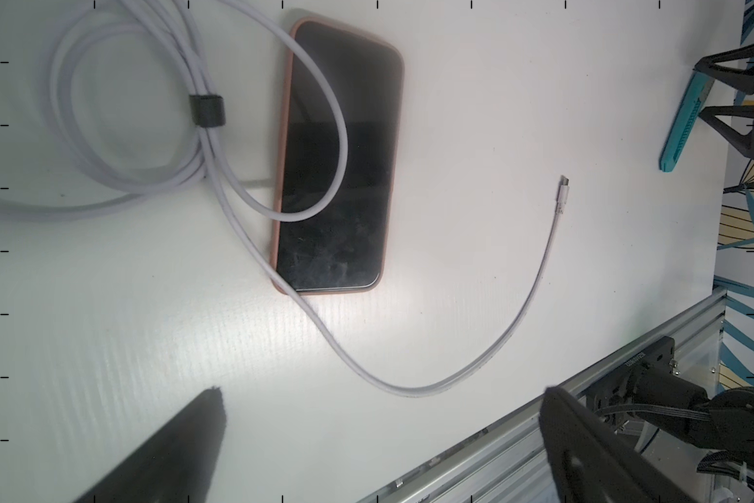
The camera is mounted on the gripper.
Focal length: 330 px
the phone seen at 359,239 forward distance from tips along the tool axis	11.9 cm.
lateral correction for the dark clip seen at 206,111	8.5 cm left.
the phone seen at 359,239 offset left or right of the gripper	1.4 cm left.
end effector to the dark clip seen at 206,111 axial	10.1 cm.
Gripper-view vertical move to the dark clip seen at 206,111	Up.
